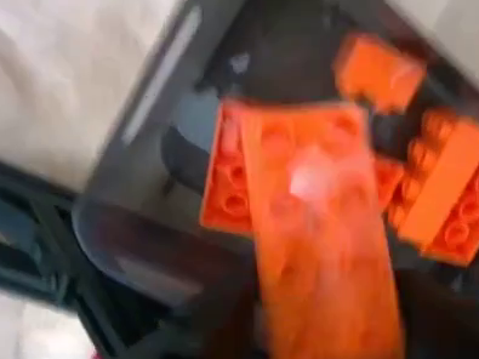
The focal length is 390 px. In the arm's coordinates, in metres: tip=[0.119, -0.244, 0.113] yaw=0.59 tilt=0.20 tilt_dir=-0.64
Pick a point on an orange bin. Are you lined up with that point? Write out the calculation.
Orange bin: pixel (136, 229)
Going straight down, the gripper lands at: (320, 289)
Error right in the picture ≈ -0.067 m
Error up in the picture ≈ -0.010 m, ignoring height (the point only appears above the landing spot because of the viewpoint)
Picture right, in the arm's axes = (cos(yaw), sin(yaw)) = (cos(0.59), sin(0.59)) = (0.831, 0.556)
Picture up, in the arm's axes = (-sin(yaw), cos(yaw)) = (-0.556, 0.831)
Move = error right × picture right + error up × picture up = -0.067 × (0.831, 0.556) + (-0.010) × (-0.556, 0.831) = (-0.050, -0.046) m
Target = tip + move = (0.119, -0.244) + (-0.050, -0.046) = (0.069, -0.290) m
Length of the move = √((-0.050)² + (-0.046)²) = 0.068 m
Lined up (within 0.02 m)? 0.068 ≥ 0.02, so no
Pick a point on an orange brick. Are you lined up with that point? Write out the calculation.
Orange brick: pixel (325, 246)
Going straight down, the gripper lands at: (320, 289)
Error right in the picture ≈ -0.001 m
Error up in the picture ≈ 0.019 m
Picture right, in the arm's axes = (cos(yaw), sin(yaw)) = (cos(0.59), sin(0.59)) = (0.831, 0.556)
Picture up, in the arm's axes = (-sin(yaw), cos(yaw)) = (-0.556, 0.831)
Move = error right × picture right + error up × picture up = -0.001 × (0.831, 0.556) + 0.019 × (-0.556, 0.831) = (-0.011, 0.015) m
Target = tip + move = (0.119, -0.244) + (-0.011, 0.015) = (0.108, -0.229) m
Length of the move = √((-0.011)² + 0.015²) = 0.019 m
Lined up (within 0.02 m)? 0.019 < 0.02, so yes
